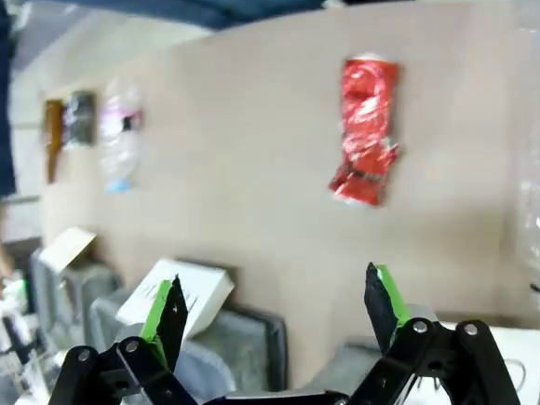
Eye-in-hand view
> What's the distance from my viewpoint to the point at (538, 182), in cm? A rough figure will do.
About 23 cm.
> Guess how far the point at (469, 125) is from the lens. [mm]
About 257 mm.
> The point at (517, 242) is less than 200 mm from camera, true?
No.
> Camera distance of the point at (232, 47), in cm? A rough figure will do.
About 39 cm.
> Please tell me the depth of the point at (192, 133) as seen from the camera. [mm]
About 438 mm.
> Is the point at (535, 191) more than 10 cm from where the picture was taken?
Yes.
